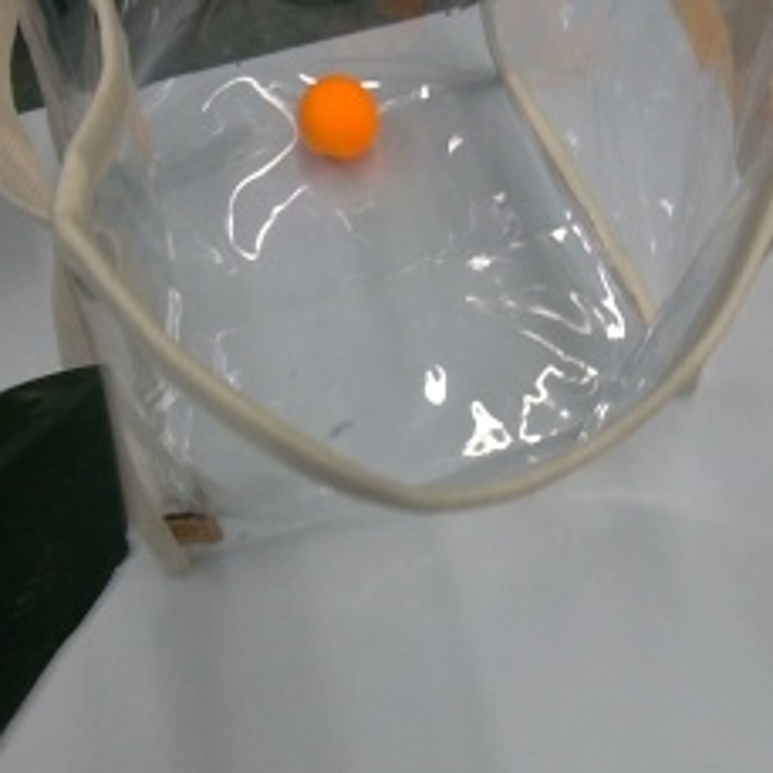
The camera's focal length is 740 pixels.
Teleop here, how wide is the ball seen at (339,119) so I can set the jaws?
roughly 4.2 cm

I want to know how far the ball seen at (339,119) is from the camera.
roughly 36.1 cm

